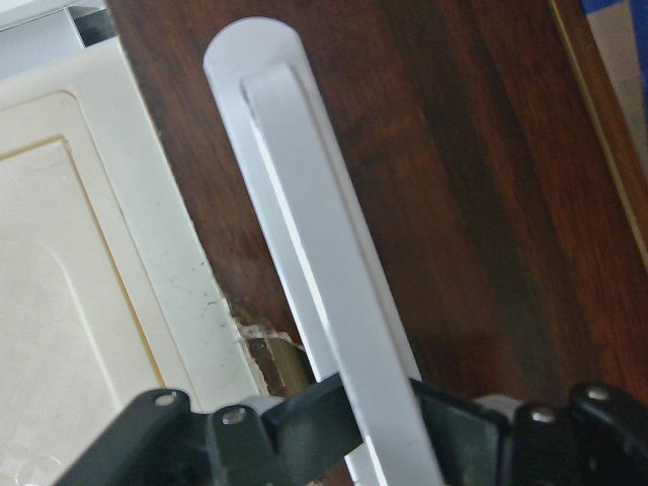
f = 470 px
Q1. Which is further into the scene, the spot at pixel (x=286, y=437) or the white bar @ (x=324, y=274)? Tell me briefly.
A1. The white bar @ (x=324, y=274), by depth.

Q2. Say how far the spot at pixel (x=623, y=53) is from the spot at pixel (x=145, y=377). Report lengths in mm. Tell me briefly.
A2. 260 millimetres or so.

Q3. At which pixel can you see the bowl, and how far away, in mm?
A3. I can't answer that: there isn't a bowl in the photo.

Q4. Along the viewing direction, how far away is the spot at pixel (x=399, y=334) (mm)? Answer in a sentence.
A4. The depth is 147 millimetres.

